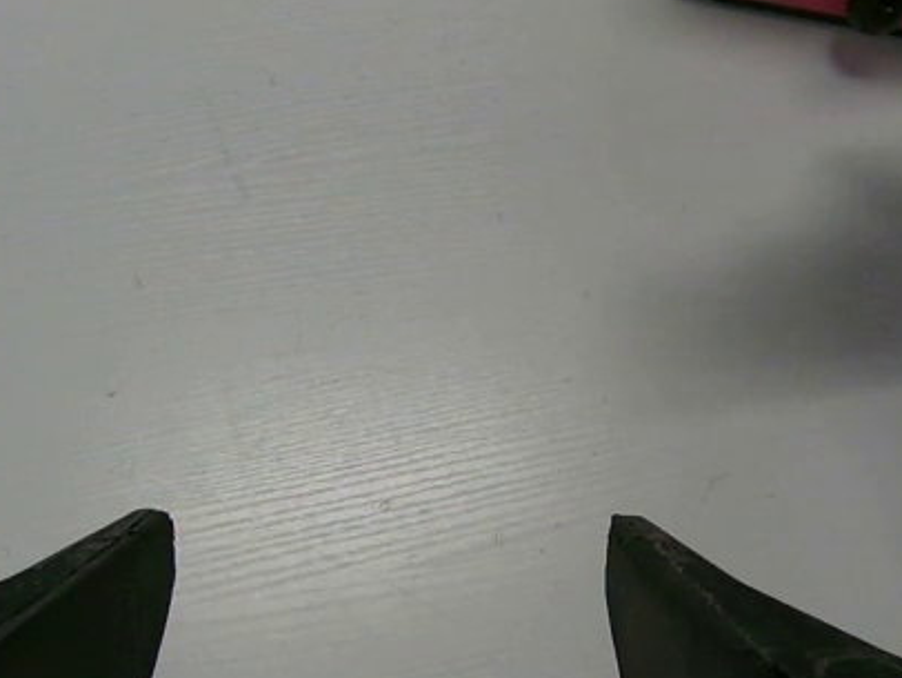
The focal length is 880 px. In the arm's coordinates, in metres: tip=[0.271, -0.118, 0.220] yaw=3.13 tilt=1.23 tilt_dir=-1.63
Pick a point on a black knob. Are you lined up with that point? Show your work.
Black knob: at (880, 5)
Spot straight below the gripper: (333, 652)
Gap right in the picture ≈ 0.251 m
Gap up in the picture ≈ 0.305 m
Picture right, in the arm's axes = (cos(yaw), sin(yaw)) = (cos(3.13), sin(3.13)) = (-1.000, 0.012)
Picture up, in the arm's axes = (-sin(yaw), cos(yaw)) = (-0.012, -1.000)
Move = gap right * picture right + gap up * picture up = 0.251 * (-1.000, 0.012) + 0.305 * (-0.012, -1.000) = (-0.255, -0.302) m
New position = tip + move = (0.271, -0.118) + (-0.255, -0.302) = (0.016, -0.420) m
Distance to move = sqrt((-0.255)^2 + (-0.302)^2) = 0.395 m
Lined up (within 0.02 m)? 0.395 >= 0.02, so no
